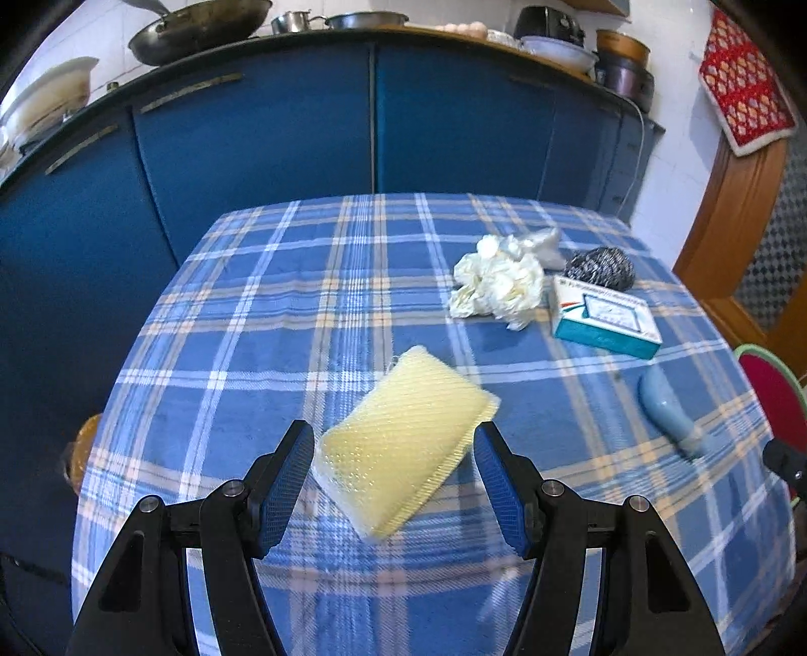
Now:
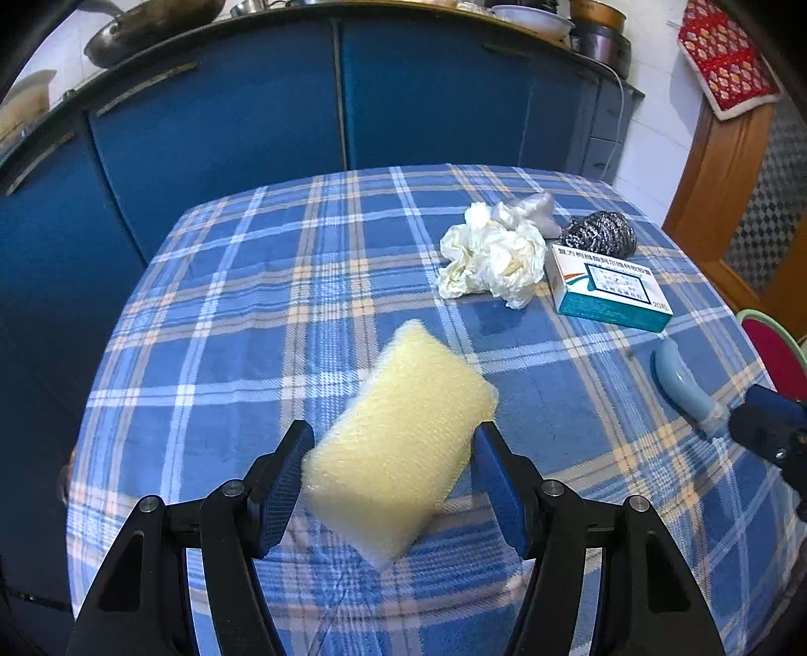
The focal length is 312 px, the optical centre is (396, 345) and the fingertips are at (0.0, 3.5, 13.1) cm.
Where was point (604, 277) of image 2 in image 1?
[599, 307]
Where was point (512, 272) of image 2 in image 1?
[512, 298]
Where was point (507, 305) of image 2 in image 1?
[508, 327]
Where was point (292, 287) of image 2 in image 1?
[321, 296]
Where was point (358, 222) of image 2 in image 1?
[383, 243]
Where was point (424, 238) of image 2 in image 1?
[441, 263]
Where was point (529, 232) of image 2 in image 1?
[531, 264]
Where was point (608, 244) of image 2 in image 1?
[606, 278]
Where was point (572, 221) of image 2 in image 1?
[576, 255]
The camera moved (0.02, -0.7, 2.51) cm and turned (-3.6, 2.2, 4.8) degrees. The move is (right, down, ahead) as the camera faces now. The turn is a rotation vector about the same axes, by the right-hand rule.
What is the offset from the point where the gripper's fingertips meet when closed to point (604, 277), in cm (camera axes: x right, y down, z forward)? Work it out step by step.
In image 1: (599, 307)
Lens distortion: too large to triangulate
Estimated depth ≈ 16.2 cm
Right of the camera ≈ 13.2 cm
Down from the camera ≈ -4.3 cm
Offset = (right, down, depth) - fingertips = (13.2, -4.3, 16.2) - (0.0, 3.5, 13.1) = (13.2, -7.8, 3.1) cm
Is that point where the fingertips would close? no
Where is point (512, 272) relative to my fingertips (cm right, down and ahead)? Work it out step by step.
In image 1: (512, 298)
Lens distortion: small
With the camera's turn undone = (512, 298) rotated by (3.6, -2.2, -4.8) degrees = (495, 269)
Disparity in x = 495 - 512 = -17 px
Pixels from centre = 495 - 396 = 99 px
Depth = (focal length · move right - pixels from centre · move ahead) / disparity = (312 · 0.02 - 99 · 2.51) / (-17) = (6.24 - 248.49) / (-17) = -242.25 / (-17) = 14.2 cm
Right of the camera ≈ 5.6 cm
Down from the camera ≈ -3.5 cm
Offset = (right, down, depth) - fingertips = (5.6, -3.5, 14.2) - (0.0, 3.5, 13.1) = (5.6, -7.0, 1.1) cm
Is that point where the fingertips would close? no
